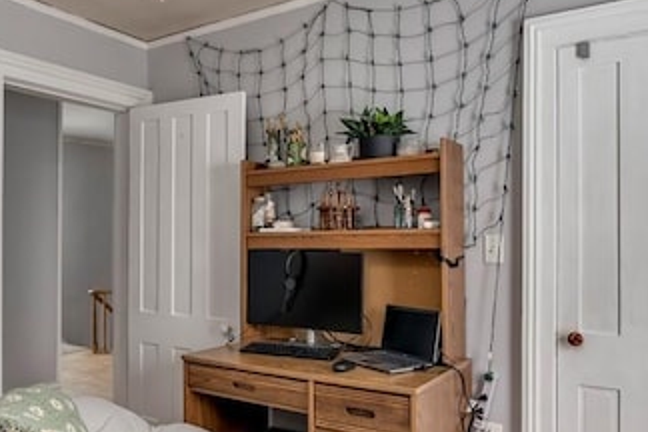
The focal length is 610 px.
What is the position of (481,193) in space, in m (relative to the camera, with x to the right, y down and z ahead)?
(0.64, -0.09, 2.56)

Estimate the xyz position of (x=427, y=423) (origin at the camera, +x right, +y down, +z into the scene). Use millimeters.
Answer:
(336, 689, 2021)

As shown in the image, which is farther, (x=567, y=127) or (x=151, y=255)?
(x=151, y=255)

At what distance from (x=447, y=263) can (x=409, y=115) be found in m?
0.72

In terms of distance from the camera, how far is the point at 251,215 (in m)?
2.91

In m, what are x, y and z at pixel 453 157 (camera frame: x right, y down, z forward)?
(0.50, -0.23, 2.45)

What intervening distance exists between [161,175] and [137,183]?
0.20 meters

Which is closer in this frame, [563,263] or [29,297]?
[563,263]

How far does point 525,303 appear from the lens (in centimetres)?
242

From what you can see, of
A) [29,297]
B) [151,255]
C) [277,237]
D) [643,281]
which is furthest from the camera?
[29,297]

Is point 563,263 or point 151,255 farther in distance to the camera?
point 151,255

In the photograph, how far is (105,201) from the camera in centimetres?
723

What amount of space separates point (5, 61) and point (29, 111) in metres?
1.57

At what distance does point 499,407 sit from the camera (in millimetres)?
2490

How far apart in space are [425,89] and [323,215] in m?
0.71

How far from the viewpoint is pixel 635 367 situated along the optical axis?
7.43 feet

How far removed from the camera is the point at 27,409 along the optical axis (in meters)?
1.63

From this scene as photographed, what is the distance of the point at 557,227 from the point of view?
2403 mm

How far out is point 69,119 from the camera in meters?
5.53

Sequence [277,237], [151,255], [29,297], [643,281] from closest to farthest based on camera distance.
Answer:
1. [643,281]
2. [277,237]
3. [151,255]
4. [29,297]

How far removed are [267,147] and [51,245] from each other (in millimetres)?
2231

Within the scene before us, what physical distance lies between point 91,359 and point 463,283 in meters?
4.99

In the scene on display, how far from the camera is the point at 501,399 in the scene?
2.49m
